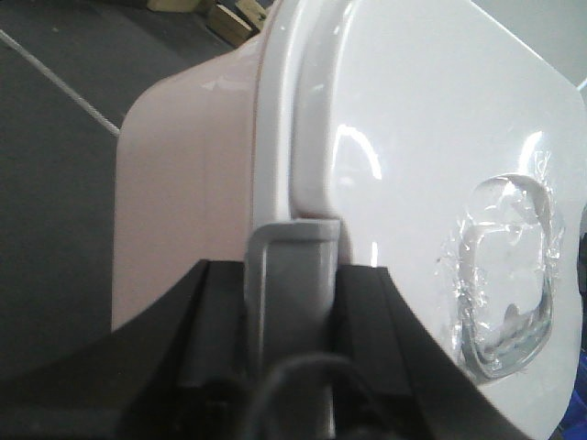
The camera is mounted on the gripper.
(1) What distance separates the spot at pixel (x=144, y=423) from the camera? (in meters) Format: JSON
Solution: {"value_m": 0.06}
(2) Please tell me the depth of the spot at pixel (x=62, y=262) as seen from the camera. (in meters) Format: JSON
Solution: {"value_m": 0.61}
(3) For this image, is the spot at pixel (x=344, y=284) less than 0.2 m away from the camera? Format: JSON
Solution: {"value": true}
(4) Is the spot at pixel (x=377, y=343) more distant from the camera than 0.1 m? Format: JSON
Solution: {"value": false}
